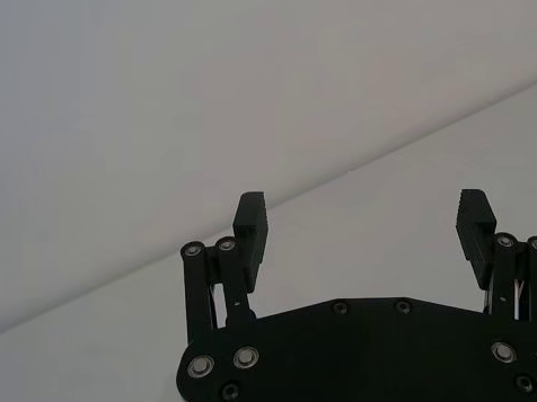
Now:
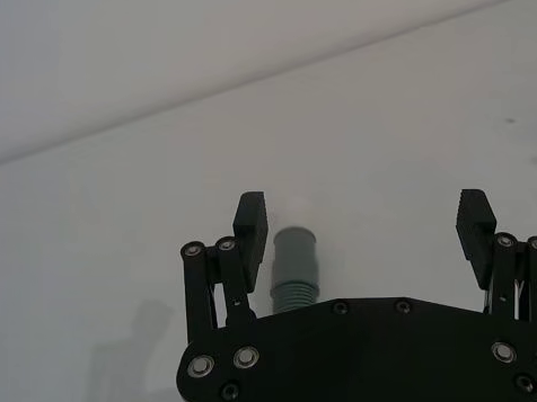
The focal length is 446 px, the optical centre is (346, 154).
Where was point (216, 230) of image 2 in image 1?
hidden
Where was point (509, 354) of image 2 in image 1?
on the gripper
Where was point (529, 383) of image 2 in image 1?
on the gripper
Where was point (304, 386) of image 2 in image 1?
on the gripper
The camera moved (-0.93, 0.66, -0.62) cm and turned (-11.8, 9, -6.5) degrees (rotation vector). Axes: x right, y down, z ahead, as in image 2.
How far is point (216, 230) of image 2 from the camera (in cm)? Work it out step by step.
Match in image 1: hidden, so can't triangulate
Estimated depth ≈ 26.8 cm
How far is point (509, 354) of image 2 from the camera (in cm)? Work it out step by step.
Match in image 1: it moves with the camera, so can't triangulate
Estimated depth ≈ 9.7 cm
